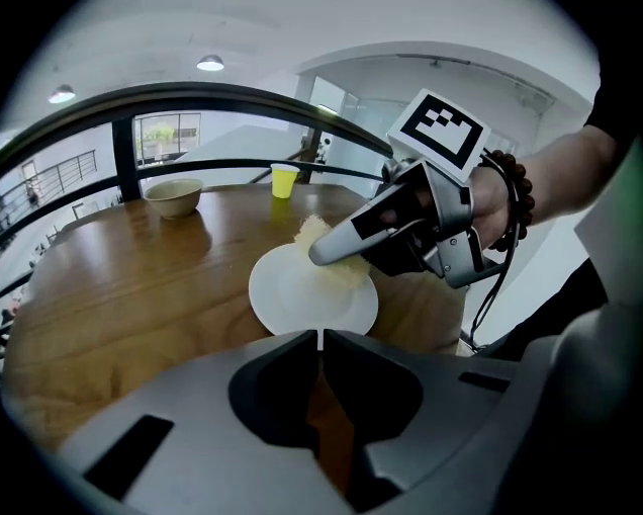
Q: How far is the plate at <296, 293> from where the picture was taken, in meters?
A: 0.170 m.
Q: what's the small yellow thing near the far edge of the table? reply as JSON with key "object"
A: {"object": "cup"}
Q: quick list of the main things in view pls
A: table, bowl, cup, plate, grippers, railing, person's arm
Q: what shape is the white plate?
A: The plate is round.
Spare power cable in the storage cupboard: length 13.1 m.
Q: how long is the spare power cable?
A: The spare power cable is 13.1 m long.
